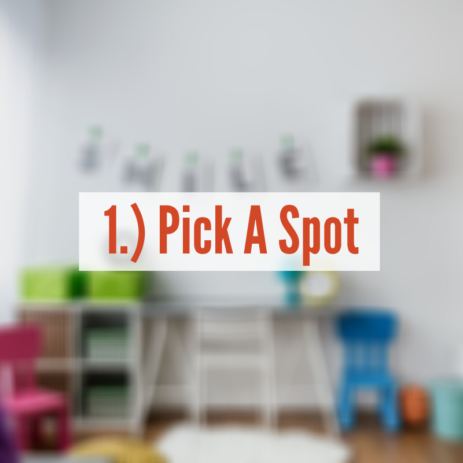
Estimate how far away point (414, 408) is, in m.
3.607
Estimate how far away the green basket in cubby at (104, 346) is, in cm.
351.6
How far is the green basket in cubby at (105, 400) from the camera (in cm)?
354.1
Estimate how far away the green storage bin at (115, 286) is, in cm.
353.9
